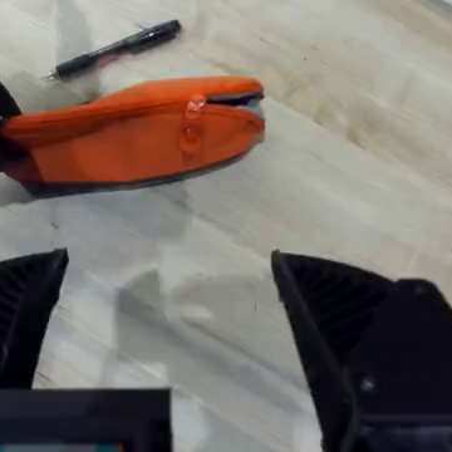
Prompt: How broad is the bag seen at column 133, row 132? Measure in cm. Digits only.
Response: 8.1

